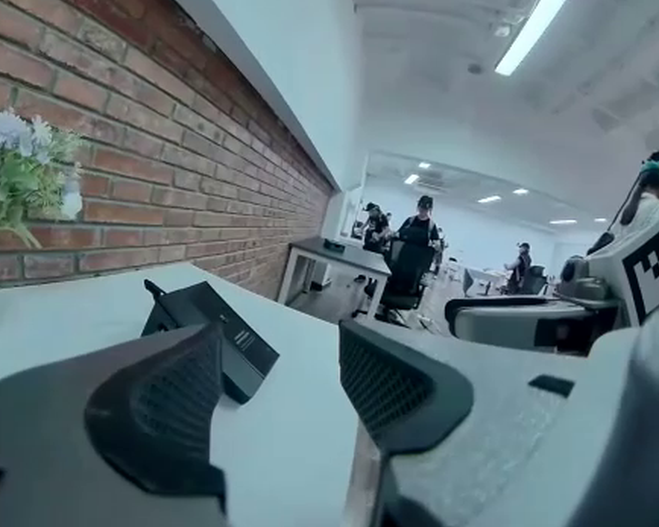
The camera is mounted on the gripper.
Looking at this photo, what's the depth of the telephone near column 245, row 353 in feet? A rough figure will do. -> about 1 ft
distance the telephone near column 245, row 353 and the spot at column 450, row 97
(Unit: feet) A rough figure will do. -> about 12 ft
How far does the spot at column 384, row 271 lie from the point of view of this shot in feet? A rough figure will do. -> about 6 ft
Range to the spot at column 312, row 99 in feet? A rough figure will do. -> about 3 ft
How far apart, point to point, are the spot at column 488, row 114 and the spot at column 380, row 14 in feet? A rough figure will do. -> about 7 ft
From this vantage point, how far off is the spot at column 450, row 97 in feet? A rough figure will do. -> about 8 ft
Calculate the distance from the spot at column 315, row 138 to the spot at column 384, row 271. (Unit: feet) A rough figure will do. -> about 4 ft
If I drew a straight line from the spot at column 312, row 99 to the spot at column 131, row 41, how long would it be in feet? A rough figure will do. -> about 3 ft
